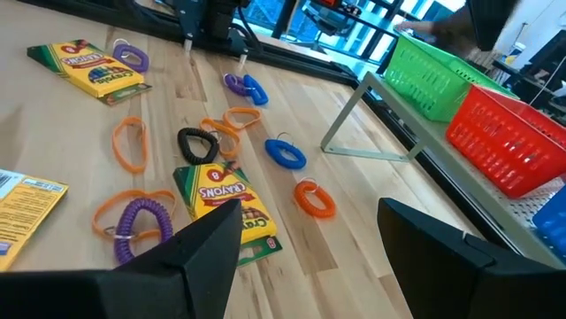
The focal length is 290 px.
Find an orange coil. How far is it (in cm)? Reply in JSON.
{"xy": [305, 187], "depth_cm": 36.1}
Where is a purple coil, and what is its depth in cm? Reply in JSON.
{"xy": [140, 204], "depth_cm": 23.4}
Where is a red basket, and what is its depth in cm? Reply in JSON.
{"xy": [509, 140], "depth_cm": 25.2}
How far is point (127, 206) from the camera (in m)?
0.228
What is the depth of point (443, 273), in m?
0.069
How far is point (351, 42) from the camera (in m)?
3.624
